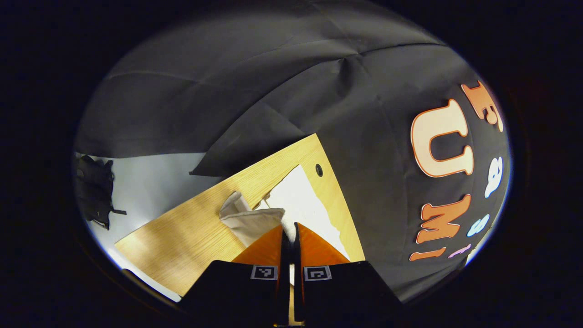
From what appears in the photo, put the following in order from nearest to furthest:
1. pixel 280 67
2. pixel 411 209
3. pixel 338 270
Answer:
pixel 338 270
pixel 280 67
pixel 411 209

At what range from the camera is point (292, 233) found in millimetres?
111

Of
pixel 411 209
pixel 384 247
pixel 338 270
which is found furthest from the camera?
pixel 384 247

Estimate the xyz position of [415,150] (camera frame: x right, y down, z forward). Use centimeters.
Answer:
(49.8, -7.5, 41.9)

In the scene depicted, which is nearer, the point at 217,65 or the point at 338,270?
the point at 338,270

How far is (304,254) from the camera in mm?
81

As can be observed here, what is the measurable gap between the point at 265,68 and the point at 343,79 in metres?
0.279

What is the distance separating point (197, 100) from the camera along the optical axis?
1.207 ft

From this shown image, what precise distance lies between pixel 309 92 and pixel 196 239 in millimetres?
590

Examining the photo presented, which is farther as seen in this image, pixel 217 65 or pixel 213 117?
pixel 213 117

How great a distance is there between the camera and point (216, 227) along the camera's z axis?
0.201 metres

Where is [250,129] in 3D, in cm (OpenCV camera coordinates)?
(-17.0, -18.4, 59.3)

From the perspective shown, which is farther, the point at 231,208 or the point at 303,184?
the point at 303,184

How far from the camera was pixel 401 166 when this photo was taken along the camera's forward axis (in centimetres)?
49.1

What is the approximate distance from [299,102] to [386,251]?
3.716 ft

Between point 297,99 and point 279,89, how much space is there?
0.274ft

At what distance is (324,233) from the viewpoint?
0.451m

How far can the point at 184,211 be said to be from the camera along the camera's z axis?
0.552 ft

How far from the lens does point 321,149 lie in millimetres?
676

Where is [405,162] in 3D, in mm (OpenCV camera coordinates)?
(482, -20, 470)

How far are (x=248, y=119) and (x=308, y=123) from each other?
0.255 m

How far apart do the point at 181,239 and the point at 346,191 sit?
0.731 m

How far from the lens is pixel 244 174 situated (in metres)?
0.286
